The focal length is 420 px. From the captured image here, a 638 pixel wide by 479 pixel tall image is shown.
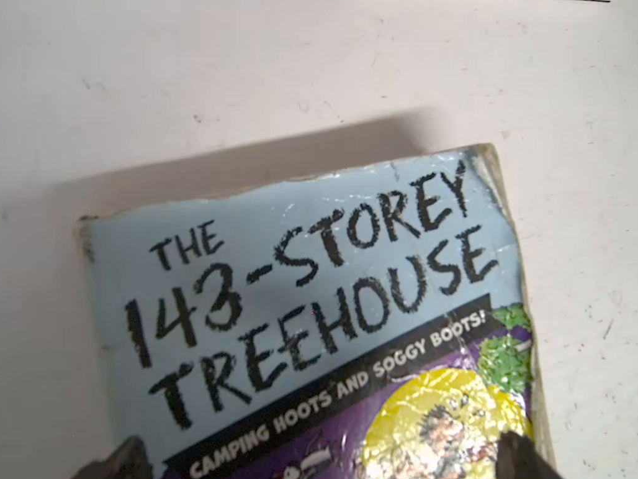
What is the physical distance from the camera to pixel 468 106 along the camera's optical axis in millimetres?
173

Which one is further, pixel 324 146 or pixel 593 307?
pixel 593 307

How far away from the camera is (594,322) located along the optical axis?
0.19 meters

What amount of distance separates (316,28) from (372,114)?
37mm

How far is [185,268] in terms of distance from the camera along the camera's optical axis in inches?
4.38

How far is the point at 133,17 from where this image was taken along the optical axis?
0.13 meters

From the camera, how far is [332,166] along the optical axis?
15.3cm

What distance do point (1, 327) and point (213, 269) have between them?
6.4 centimetres

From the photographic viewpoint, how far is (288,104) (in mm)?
149

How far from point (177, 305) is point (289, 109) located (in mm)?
76

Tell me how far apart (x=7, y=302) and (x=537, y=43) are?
0.23 meters

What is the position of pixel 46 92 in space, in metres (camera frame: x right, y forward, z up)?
(-0.082, 0.123, 0.041)

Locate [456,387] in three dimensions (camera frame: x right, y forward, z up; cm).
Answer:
(4.2, 12.9, -4.2)

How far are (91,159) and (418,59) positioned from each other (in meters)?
0.13

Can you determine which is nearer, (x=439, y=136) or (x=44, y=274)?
(x=44, y=274)

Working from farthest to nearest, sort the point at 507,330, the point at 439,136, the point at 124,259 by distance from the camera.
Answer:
the point at 439,136 > the point at 507,330 > the point at 124,259

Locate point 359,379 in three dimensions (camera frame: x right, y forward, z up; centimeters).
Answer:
(1.1, 12.2, -3.7)

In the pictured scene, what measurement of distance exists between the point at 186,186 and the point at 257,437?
0.07 metres

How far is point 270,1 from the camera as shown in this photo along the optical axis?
15.0 centimetres

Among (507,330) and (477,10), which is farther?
(477,10)

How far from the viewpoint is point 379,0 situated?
0.17 meters

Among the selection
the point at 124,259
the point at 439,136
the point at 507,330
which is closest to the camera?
the point at 124,259

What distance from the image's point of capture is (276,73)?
0.15m
